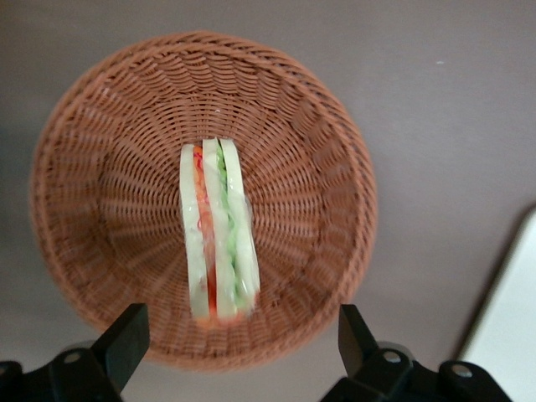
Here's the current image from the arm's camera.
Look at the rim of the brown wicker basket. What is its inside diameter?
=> 27.5 cm
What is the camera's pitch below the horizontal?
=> 80 deg
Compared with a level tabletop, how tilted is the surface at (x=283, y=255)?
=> 3 deg
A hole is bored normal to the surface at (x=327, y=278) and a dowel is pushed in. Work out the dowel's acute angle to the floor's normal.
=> 60 deg
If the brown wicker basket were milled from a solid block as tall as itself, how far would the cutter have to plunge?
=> 4.5 cm
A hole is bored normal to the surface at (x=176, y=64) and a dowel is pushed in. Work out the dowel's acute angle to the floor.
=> 31 deg
